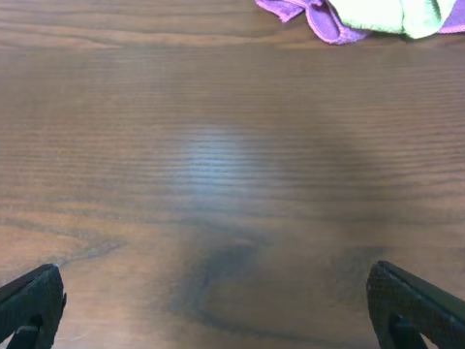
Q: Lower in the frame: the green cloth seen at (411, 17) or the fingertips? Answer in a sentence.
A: In the frame, the fingertips appear lower than the green cloth seen at (411, 17).
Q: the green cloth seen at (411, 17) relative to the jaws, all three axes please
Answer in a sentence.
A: The fingertips will meet the green cloth seen at (411, 17) after a gripper-frame move of 17 centimetres to the right, 8 centimetres up and 23 centimetres forward.
